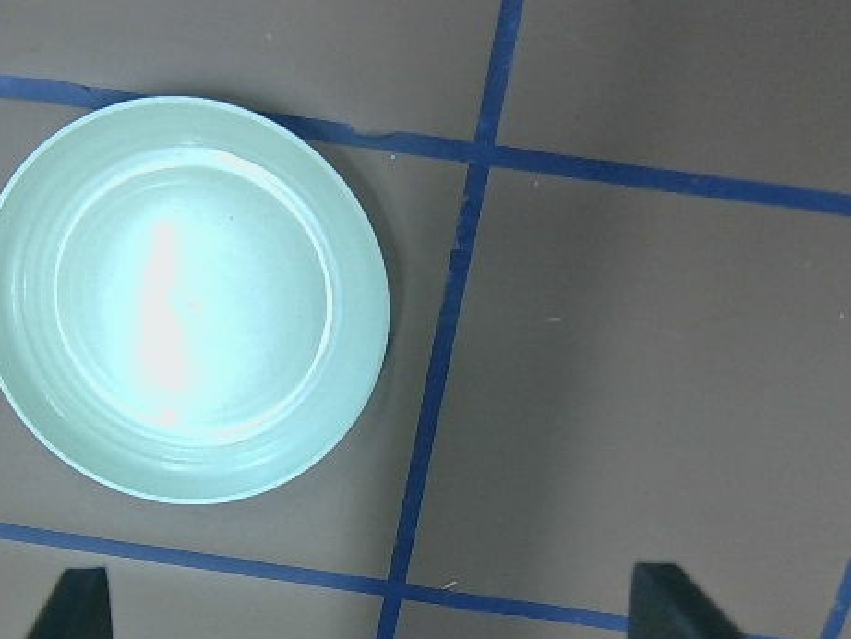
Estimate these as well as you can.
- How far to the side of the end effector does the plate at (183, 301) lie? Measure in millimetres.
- 78 millimetres to the left.
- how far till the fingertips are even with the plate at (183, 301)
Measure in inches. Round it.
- 11 inches.
